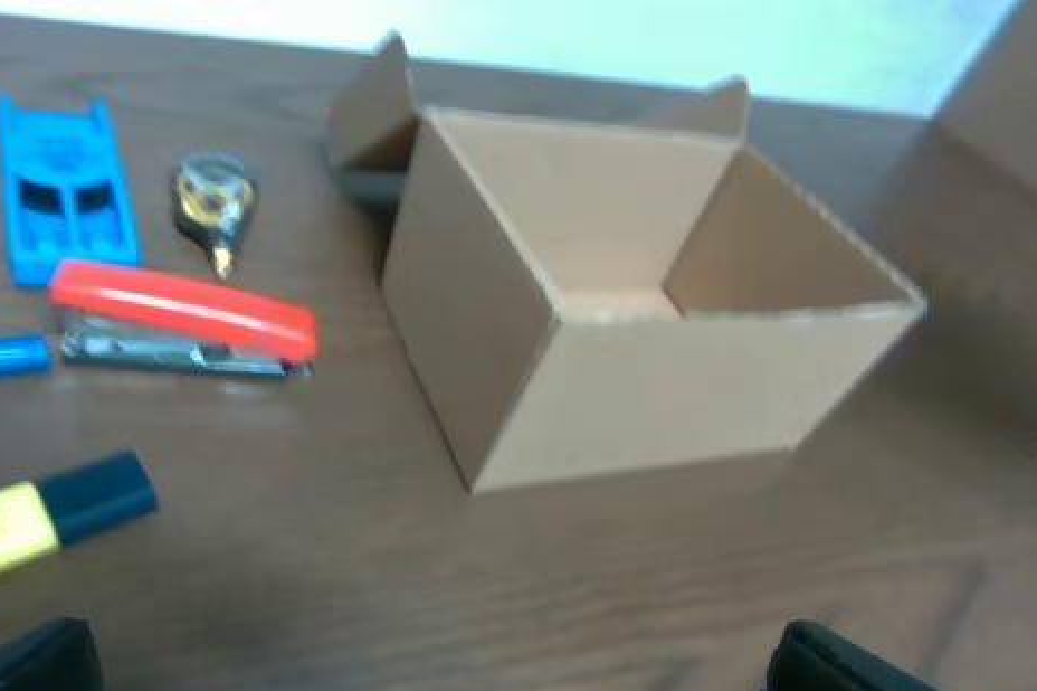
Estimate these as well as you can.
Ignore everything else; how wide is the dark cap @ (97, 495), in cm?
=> I'd put it at 2.3 cm.
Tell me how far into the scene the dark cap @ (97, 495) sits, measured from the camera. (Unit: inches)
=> About 9.5 in from the camera.
